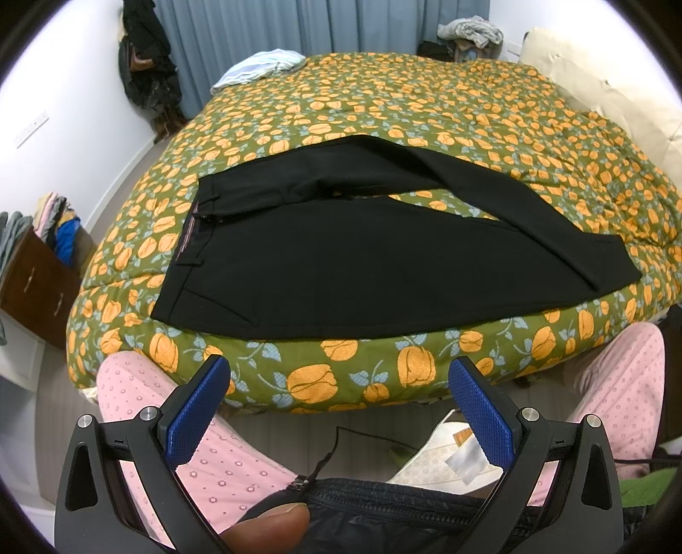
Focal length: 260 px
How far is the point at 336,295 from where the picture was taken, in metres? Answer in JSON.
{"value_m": 0.312}
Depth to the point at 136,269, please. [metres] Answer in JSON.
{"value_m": 0.377}
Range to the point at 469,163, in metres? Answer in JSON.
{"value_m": 0.425}
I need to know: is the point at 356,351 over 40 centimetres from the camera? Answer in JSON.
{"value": false}
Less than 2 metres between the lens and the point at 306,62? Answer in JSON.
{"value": true}
